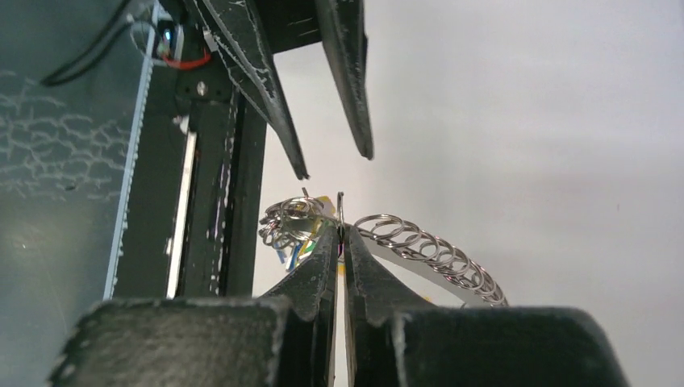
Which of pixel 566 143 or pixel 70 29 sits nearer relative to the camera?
pixel 70 29

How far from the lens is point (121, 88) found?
451 mm

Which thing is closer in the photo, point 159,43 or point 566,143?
point 159,43

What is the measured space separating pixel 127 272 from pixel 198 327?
0.454 metres

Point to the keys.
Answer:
(292, 230)

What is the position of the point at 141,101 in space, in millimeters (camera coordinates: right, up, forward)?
(-266, 120, 450)

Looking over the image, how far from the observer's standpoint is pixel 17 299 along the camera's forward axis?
388 mm

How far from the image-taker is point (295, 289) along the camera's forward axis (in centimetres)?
8.3

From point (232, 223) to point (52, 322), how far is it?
222 mm

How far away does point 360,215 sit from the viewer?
0.462 meters

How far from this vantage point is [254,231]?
44.4 centimetres

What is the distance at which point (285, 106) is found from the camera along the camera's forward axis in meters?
0.140

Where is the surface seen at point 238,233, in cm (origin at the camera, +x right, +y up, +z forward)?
(-13.6, -5.0, 44.1)

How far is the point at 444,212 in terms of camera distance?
47.8 cm

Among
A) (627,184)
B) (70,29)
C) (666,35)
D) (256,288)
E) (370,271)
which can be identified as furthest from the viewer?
(666,35)

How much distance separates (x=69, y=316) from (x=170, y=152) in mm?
219

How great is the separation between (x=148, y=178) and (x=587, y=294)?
0.610 m

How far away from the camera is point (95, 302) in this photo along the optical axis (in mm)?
397

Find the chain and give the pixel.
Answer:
(431,257)
